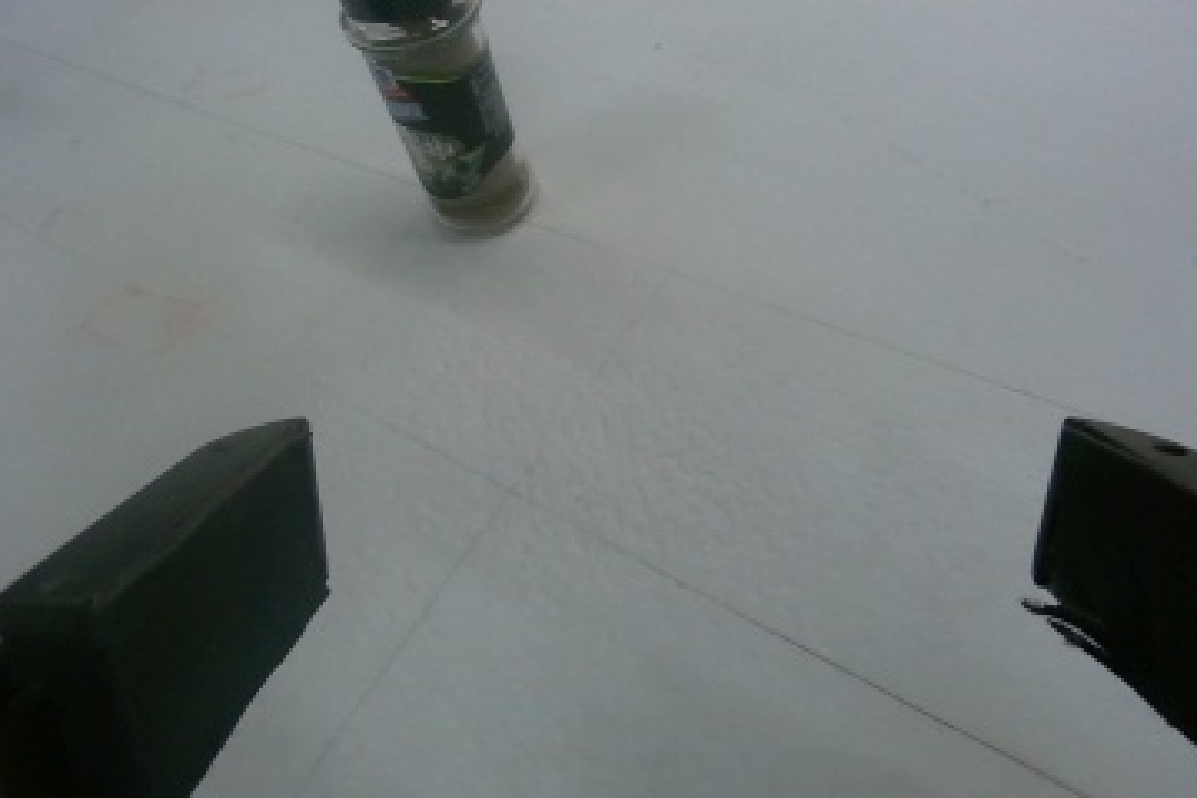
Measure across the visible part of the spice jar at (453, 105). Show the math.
Physical span ≈ 3.6 cm
Endpoints: (392, 123), (501, 92)
Span in the image = √((501 - 392)² + (123 - 92)²) = 113 px
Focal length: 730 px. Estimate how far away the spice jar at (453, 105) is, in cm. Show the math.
Depth = focal length · physical span / span in the image = 730 · 3.6 / 113 = 23.3 cm
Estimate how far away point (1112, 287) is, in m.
0.214
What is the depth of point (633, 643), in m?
0.178
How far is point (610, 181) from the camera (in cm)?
27.3
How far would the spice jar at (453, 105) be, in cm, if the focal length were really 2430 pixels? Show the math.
Depth = focal length · physical span / span in the image = 2430 · 3.6 / 113 = 77.4 cm
